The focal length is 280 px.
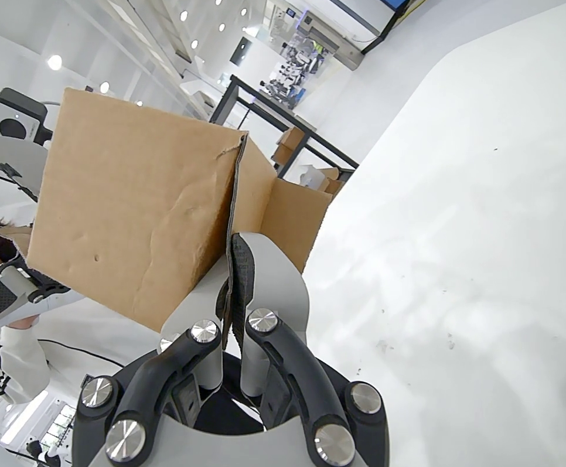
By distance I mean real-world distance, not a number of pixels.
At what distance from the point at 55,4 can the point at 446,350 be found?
16.936 ft

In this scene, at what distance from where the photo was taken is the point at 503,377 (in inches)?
7.11

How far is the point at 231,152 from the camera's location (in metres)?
0.105

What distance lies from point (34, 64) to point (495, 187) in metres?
5.079

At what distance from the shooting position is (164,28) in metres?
5.002

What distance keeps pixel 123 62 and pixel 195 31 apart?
1.514 m

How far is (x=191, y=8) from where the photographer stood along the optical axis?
512.7 centimetres

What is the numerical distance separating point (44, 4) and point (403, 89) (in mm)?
4226

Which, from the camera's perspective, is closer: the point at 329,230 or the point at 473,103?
the point at 473,103

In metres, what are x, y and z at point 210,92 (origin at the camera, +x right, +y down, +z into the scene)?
(-1.473, -2.683, 5.527)

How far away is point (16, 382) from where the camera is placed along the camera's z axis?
0.561 m

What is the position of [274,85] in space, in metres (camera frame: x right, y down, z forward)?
(-0.220, -2.567, 5.201)

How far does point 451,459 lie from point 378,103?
3064 millimetres

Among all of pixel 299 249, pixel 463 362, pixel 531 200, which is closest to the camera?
pixel 299 249

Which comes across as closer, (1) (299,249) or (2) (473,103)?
(1) (299,249)

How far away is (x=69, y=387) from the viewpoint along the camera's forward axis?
628 mm

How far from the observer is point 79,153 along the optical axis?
10.9 cm

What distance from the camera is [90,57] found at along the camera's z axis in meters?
4.077

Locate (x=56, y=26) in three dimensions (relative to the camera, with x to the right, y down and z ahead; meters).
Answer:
(-2.937, -2.734, 3.361)

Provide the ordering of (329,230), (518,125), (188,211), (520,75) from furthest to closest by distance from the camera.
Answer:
(329,230), (520,75), (518,125), (188,211)

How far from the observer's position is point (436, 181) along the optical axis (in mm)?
353

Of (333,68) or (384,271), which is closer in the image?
(384,271)

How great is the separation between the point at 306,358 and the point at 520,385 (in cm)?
17.4
